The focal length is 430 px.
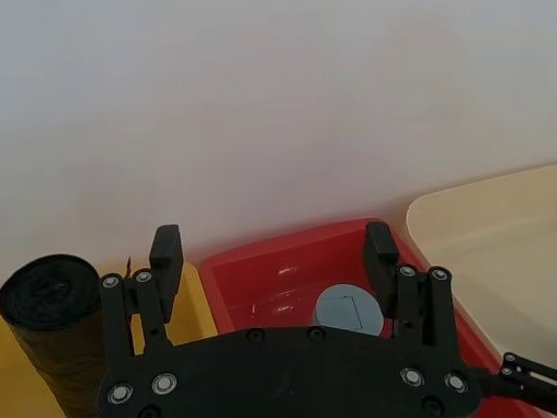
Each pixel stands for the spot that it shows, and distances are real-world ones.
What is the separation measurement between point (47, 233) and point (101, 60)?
12.9 centimetres

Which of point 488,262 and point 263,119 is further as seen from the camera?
point 488,262

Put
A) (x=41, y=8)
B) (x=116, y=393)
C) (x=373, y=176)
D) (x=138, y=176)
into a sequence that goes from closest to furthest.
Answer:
(x=116, y=393) < (x=41, y=8) < (x=138, y=176) < (x=373, y=176)

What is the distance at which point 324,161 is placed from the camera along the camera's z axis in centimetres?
37.9

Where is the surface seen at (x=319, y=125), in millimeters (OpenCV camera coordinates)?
(34, -69, 353)

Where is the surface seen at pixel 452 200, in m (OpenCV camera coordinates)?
(0.188, -0.010, 0.471)

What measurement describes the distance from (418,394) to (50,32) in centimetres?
24.8

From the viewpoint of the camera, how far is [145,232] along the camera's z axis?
337 mm

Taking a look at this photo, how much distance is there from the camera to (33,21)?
0.22m

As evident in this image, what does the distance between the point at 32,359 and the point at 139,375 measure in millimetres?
162

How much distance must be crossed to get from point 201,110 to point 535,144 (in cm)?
40.5

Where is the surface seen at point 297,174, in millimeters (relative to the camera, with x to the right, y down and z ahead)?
(16, -30, 374)

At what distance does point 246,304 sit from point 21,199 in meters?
0.21

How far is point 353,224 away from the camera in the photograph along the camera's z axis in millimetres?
426

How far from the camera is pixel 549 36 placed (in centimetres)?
38.7

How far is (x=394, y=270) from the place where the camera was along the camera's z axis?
155mm

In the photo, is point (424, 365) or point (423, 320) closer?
point (424, 365)

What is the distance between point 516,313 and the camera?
473mm

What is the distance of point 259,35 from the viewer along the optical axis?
0.933 ft

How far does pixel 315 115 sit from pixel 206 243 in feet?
0.46

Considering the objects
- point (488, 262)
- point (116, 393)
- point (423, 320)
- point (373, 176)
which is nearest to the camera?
point (116, 393)

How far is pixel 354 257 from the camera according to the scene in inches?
17.06
